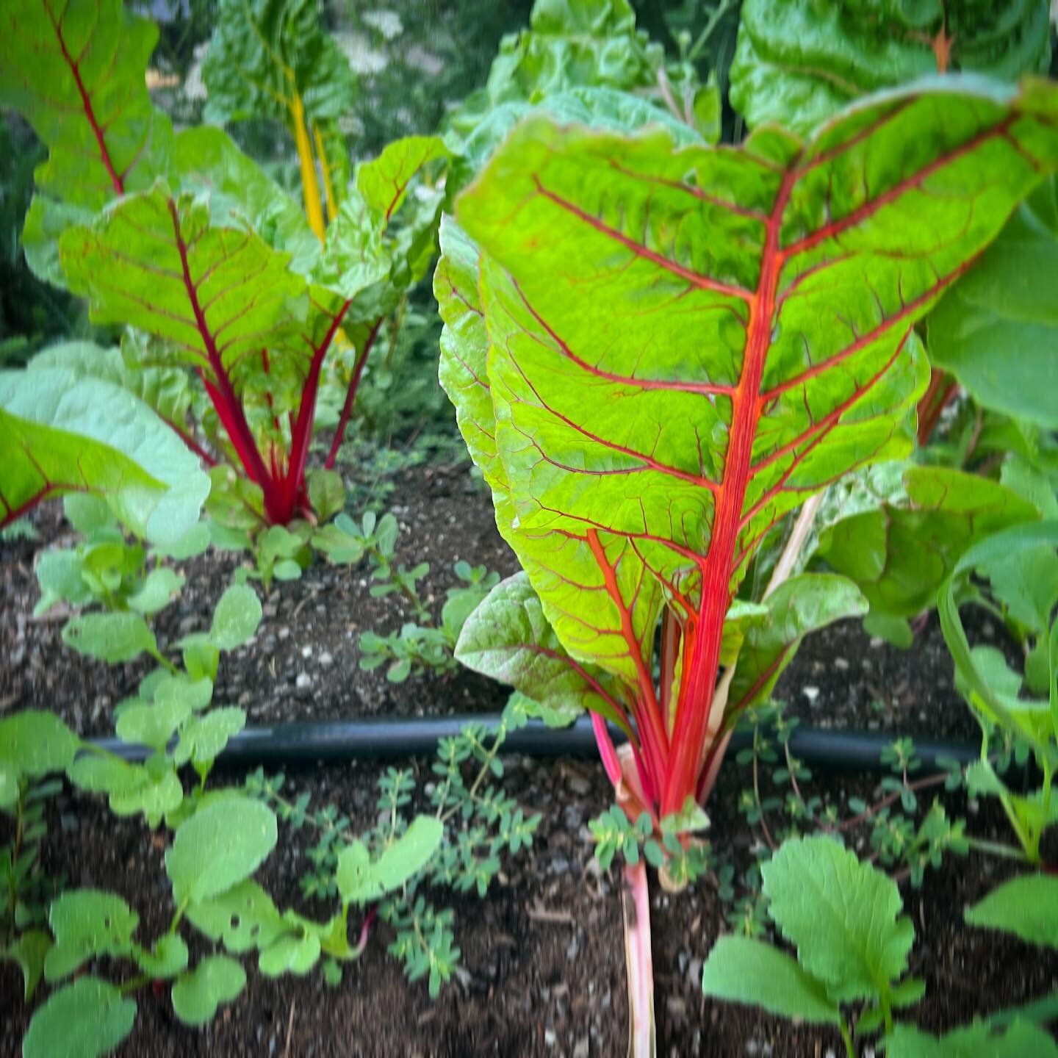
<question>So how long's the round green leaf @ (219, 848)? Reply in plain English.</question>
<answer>My estimate is 4.7 cm.</answer>
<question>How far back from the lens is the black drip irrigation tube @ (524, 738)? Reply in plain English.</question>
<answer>Approximately 51.3 cm.</answer>
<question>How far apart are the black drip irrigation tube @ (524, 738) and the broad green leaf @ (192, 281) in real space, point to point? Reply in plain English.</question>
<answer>That's roughly 29.6 cm.</answer>
